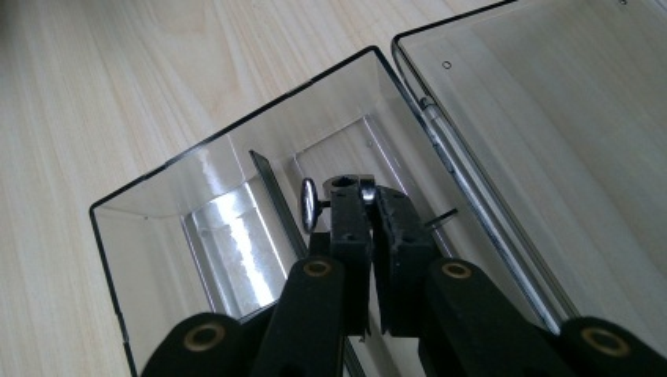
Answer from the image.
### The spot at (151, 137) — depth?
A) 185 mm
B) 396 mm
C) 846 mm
A

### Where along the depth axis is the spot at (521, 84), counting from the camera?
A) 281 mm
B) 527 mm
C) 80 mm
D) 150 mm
D

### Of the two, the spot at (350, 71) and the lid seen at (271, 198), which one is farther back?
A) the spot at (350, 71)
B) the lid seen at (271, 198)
B

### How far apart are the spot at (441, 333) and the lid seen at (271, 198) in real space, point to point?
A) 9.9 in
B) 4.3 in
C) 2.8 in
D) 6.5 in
B

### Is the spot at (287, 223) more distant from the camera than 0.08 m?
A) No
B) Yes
B

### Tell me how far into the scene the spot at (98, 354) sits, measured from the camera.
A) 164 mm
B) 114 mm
A

